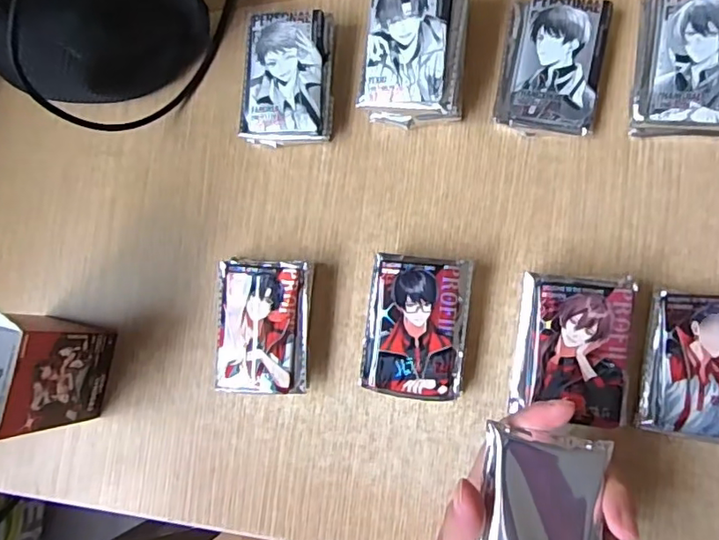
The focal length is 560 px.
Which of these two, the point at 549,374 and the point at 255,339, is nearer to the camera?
the point at 549,374

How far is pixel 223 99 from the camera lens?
0.423m

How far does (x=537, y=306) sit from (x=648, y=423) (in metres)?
0.103

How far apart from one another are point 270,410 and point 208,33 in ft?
0.897

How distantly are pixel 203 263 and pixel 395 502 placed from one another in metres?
0.214

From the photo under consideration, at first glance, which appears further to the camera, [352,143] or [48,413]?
[352,143]

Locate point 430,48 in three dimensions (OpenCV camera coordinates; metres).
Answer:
(0.045, -0.141, 0.358)

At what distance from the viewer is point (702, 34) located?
0.350m

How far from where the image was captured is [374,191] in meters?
0.398

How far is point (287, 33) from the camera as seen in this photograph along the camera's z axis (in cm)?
38.9

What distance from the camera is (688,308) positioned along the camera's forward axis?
0.340 meters

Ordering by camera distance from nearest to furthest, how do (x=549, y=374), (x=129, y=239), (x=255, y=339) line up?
(x=549, y=374)
(x=255, y=339)
(x=129, y=239)

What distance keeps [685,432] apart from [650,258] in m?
0.110

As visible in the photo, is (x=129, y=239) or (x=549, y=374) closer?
(x=549, y=374)

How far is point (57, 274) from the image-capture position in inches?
16.24

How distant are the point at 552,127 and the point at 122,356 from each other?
0.340 metres

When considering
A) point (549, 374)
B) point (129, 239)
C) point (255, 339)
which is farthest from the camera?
point (129, 239)

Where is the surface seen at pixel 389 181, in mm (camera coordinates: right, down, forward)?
(21, -63, 397)

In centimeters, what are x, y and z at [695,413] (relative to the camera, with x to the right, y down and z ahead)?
(20.2, 8.6, 33.5)

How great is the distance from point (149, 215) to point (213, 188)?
53 millimetres

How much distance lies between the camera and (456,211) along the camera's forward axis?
388 mm

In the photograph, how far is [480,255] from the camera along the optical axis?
1.255 feet

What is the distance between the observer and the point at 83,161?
0.421 metres
